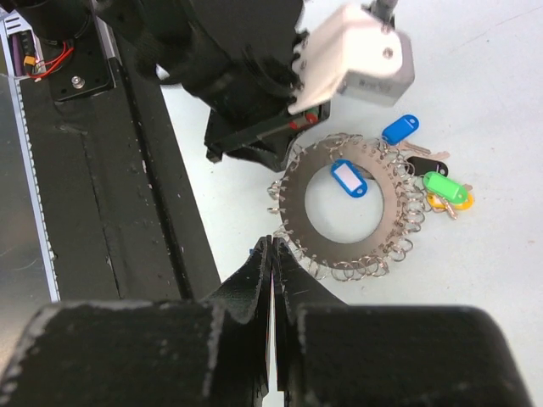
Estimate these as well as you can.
From the camera, how far is the spot at pixel <196, 227>? (Unit: centimeters)
36
Tell me how far into the scene the spot at pixel <357, 225> sits, measured from the camera. (Unit: centimeters)
36
Where along the depth axis is the spot at pixel <306, 86>, counting from the camera? (Unit: centimeters)
22
Tell me the distance from the camera to the spot at pixel <277, 13>. (Unit: centimeters)
20
Give me the depth of the spot at pixel <170, 33>. (Unit: centimeters)
18
Can you tell if the spot at pixel <361, 56> is closer to the camera than the spot at pixel <336, 102>? True or false?
True.
How far is it from the spot at pixel <357, 225> over to the spot at pixel <361, 56>? (Unit: centimeters)
20
How far is the spot at pixel <336, 102> located from the spot at pixel <196, 227>? (Unit: centimeters)
22
